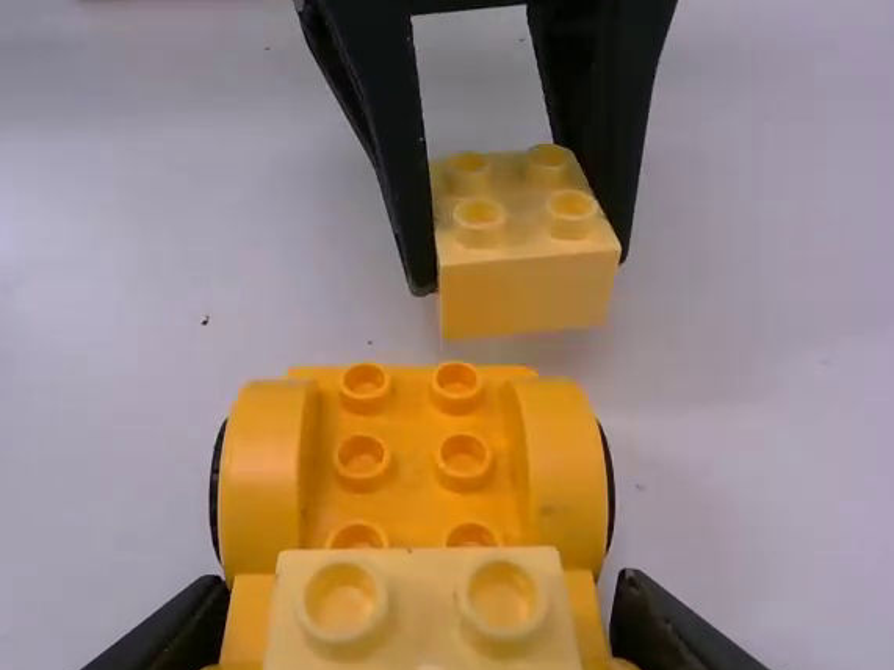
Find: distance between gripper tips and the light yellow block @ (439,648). The light yellow block @ (439,648) is 1.3 inches away.
